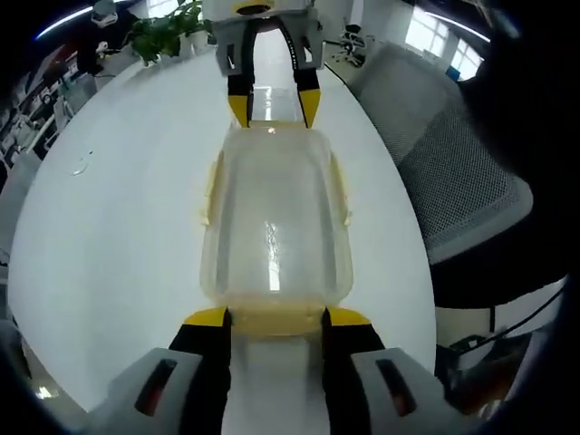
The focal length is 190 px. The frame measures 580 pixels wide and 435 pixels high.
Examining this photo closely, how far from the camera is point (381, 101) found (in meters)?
0.313

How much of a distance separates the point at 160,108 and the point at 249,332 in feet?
1.404

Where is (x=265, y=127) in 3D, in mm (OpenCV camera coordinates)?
(-21, -96, 186)

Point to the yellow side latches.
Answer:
(210, 187)

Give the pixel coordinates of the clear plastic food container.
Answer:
[275, 227]

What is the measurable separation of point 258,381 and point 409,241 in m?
0.209

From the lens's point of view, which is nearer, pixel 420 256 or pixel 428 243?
pixel 420 256

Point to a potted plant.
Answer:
[163, 28]

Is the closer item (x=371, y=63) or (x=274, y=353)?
(x=274, y=353)

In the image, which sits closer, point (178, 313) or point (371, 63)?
point (178, 313)

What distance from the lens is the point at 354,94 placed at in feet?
1.214

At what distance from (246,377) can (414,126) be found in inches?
16.09

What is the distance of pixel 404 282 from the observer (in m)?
0.163

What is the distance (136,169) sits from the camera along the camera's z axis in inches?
8.41

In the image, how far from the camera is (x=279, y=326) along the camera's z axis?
0.106m

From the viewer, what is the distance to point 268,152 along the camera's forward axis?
0.177 meters

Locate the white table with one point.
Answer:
(109, 235)

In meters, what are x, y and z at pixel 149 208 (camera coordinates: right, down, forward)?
(-0.158, -0.011, 0.186)

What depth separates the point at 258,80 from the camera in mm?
346

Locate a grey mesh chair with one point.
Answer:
(462, 172)

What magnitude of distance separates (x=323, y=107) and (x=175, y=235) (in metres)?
0.307

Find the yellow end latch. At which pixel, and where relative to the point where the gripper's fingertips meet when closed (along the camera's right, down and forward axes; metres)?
[276, 322], offset (-0.002, 0.013, -0.018)

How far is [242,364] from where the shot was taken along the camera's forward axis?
0.124m
